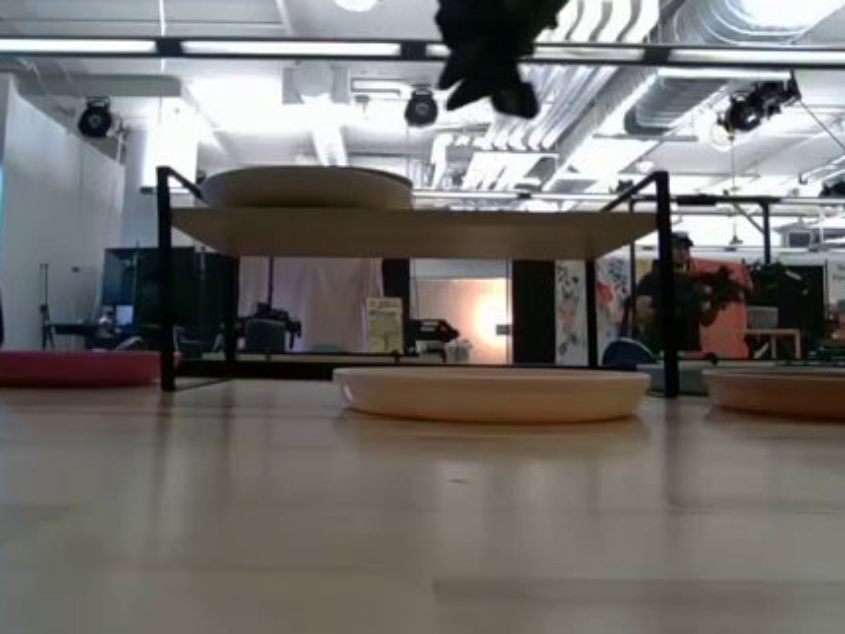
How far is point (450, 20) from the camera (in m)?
0.659
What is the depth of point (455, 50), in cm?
60.1
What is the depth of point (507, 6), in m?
0.583
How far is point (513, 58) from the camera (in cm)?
63.1
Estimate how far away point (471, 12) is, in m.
0.589
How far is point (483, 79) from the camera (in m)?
0.619
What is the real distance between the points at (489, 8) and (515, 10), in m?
0.033
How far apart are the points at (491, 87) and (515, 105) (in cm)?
7.2
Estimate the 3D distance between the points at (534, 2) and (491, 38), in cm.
6.8
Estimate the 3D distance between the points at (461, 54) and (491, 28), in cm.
3.4
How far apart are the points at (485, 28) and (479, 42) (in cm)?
1.7
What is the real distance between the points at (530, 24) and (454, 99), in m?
0.100
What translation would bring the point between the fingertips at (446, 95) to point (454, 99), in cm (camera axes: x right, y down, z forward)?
0.8, 0.2, 0.7
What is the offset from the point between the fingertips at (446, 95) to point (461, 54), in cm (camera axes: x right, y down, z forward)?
1.4, -3.5, -1.1
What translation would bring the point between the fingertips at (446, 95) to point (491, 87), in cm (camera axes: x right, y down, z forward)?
4.4, -1.1, 1.0
